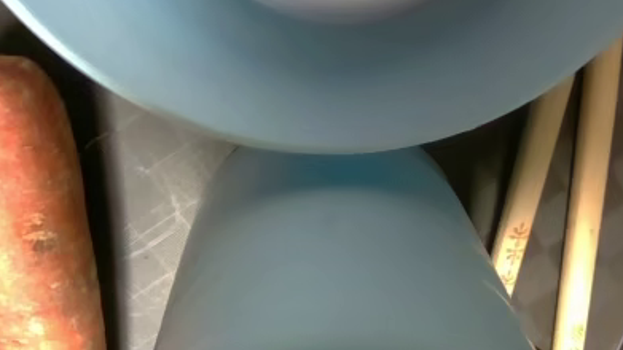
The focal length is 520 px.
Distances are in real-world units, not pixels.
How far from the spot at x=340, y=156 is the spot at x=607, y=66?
~0.070m
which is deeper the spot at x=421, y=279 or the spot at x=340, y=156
The spot at x=340, y=156, by depth.
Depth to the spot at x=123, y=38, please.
It's about 0.086m away.
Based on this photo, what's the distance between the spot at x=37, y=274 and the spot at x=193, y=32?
Somewhere around 0.063m.
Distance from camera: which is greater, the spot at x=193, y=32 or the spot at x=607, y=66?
I think the spot at x=607, y=66.
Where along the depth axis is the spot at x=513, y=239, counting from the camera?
It's 0.132m away.
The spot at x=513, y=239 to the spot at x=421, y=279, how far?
Somewhere around 0.074m.
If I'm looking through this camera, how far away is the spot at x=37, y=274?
0.112m, roughly.
